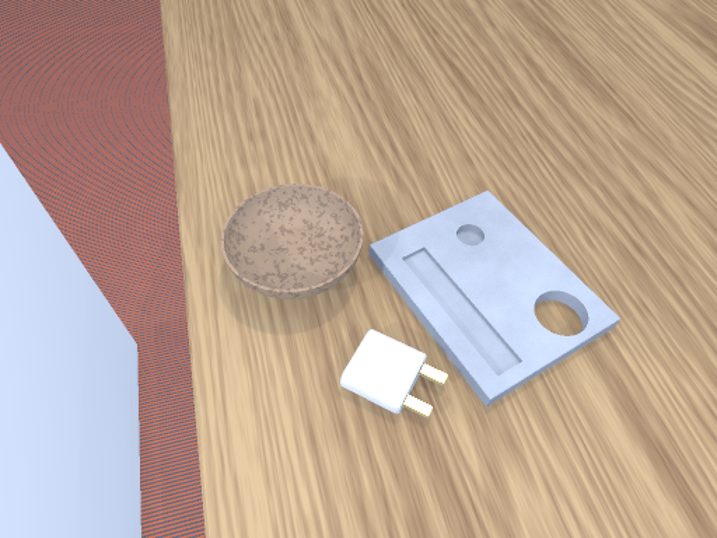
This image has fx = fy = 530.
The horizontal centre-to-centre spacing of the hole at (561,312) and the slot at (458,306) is 2.5 inches.
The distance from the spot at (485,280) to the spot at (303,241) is 5.0 inches.
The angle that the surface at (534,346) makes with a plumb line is 90 deg.
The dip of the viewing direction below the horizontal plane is 53 deg.
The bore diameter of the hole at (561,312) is 1.3 inches.
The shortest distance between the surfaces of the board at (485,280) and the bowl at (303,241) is 0.4 inches.
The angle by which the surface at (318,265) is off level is 0 deg.
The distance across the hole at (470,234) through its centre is 0.8 inches.
